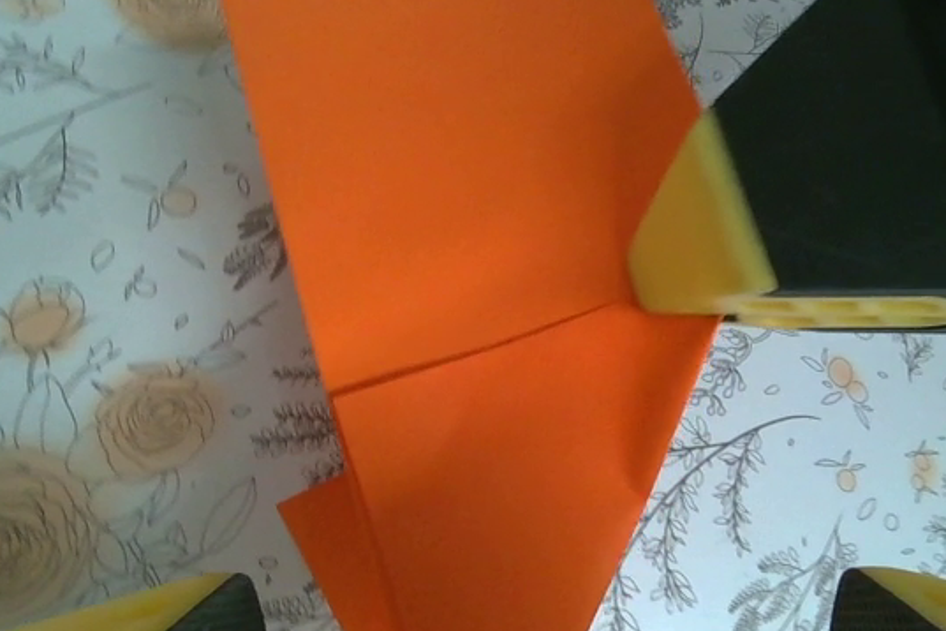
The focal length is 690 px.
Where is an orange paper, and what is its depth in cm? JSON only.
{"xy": [474, 122], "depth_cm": 16.6}
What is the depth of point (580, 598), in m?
0.139
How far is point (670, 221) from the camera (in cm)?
13.2
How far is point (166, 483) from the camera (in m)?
0.171
